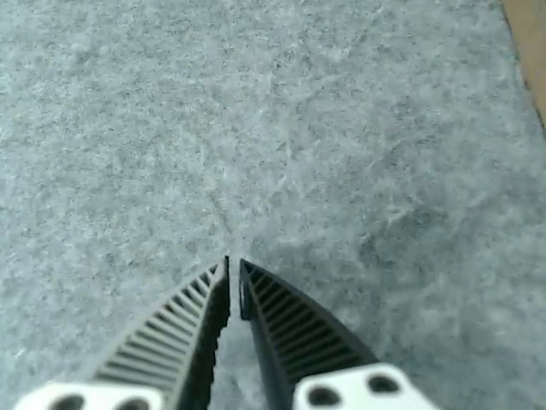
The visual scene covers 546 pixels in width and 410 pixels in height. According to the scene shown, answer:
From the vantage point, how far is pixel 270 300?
0.107m

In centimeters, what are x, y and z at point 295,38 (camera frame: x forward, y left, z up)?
(19.2, -1.2, 8.5)

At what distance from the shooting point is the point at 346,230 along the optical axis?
0.160 meters

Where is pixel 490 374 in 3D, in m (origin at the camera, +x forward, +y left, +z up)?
(0.138, -0.078, -0.059)

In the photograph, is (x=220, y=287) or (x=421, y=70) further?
(x=421, y=70)

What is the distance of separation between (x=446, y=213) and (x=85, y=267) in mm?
153

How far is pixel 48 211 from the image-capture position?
0.576ft

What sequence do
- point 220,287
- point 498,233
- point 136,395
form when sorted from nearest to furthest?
1. point 136,395
2. point 220,287
3. point 498,233

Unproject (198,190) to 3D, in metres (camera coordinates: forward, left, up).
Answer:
(0.171, 0.033, 0.008)

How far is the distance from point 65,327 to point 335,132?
0.142 m

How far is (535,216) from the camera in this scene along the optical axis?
15.5 cm

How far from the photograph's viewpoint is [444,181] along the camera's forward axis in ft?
0.533

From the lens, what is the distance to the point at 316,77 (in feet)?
0.603

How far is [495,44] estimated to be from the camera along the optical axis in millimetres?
182

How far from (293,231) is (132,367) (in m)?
0.091

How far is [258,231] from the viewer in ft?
0.534

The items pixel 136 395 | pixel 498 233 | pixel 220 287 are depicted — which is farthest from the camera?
pixel 498 233

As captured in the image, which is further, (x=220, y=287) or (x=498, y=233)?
(x=498, y=233)

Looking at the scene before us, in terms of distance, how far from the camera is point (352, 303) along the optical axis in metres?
0.150

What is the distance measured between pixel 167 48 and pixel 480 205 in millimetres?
165

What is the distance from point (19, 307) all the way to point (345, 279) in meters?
0.137

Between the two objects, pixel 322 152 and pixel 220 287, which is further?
pixel 322 152
